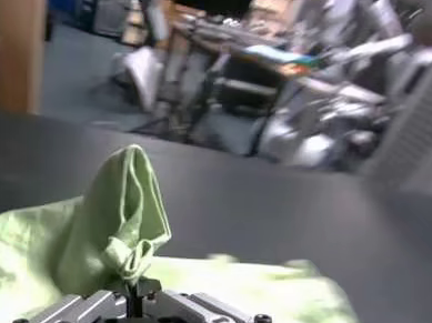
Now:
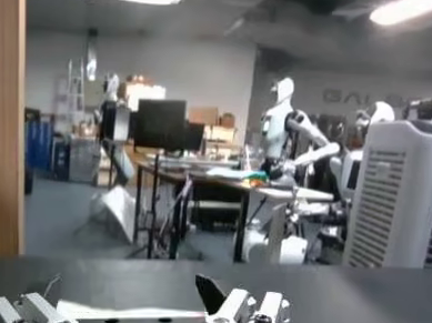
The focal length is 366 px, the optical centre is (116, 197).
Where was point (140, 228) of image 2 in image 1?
[161, 98]
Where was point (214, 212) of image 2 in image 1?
[244, 94]
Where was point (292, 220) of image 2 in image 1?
[324, 118]
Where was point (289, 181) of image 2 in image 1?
[336, 73]
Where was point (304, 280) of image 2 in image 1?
[331, 190]
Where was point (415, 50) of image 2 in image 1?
out of view
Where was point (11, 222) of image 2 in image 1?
[25, 72]
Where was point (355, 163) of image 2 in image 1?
[422, 66]
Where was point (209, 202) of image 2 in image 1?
[241, 82]
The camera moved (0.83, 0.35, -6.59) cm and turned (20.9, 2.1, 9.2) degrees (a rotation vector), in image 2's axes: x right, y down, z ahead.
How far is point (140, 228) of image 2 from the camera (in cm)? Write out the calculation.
Match in image 1: (161, 98)
Lens distortion: small
Corrected for the turn = (161, 98) rotated by (-20.9, -2.1, -9.2) degrees = (141, 229)
Disparity in x = 141 - 140 = 1 px, too small to triangulate
Depth by eye ≈ 361.9 cm
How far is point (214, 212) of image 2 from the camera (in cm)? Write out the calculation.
Match in image 1: (244, 94)
Lens distortion: small
Corrected for the turn = (244, 94) rotated by (-20.9, -2.1, -9.2) degrees = (217, 213)
Disparity in x = 217 - 214 = 3 px, too small to triangulate
Depth by eye ≈ 422.8 cm
